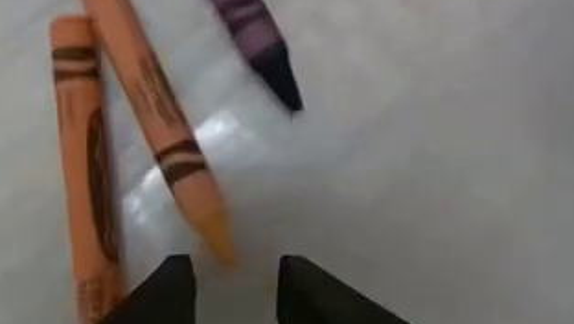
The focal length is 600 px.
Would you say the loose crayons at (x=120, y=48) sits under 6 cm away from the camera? no
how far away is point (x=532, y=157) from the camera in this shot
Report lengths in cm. 11.9
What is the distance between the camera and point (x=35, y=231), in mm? 105
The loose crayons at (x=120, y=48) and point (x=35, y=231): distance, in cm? 3.8
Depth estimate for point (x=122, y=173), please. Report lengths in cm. 10.9
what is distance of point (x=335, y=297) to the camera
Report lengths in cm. 8.8
